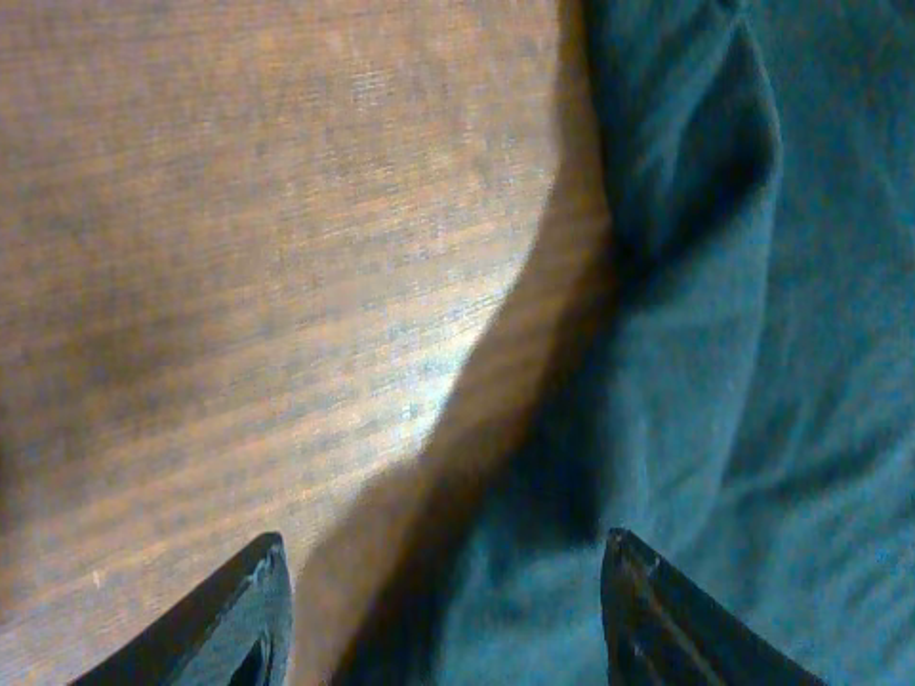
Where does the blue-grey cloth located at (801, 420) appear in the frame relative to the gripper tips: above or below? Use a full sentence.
In the frame, the blue-grey cloth located at (801, 420) is above the gripper tips.
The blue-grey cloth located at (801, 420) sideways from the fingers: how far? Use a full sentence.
The left-right offset of the blue-grey cloth located at (801, 420) with respect to the end effector is 120 mm right.
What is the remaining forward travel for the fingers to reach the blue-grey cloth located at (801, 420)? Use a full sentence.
Looking down the gripper's axis, the fingertips are behind the blue-grey cloth located at (801, 420) by 106 mm.
